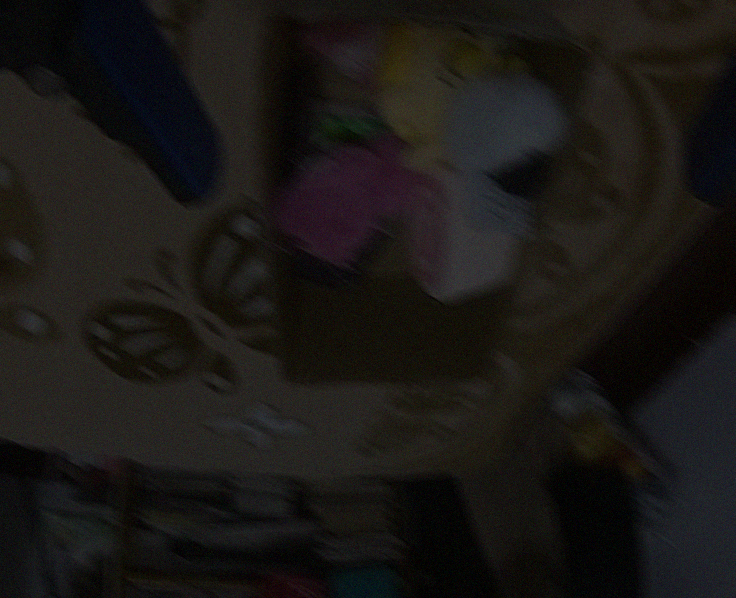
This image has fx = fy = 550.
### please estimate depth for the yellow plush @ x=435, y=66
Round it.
~26 cm

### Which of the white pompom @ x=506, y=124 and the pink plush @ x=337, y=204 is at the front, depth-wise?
the white pompom

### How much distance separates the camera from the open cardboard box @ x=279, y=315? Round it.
~34 cm

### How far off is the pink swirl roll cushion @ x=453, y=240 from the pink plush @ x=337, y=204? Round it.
~7 cm

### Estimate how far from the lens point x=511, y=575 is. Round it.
~110 cm

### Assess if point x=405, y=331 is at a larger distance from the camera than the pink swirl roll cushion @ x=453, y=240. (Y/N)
Y

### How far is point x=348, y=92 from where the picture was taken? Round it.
~33 cm

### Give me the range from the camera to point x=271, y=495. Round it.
~127 cm

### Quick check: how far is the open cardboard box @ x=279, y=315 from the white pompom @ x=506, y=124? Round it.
~18 cm

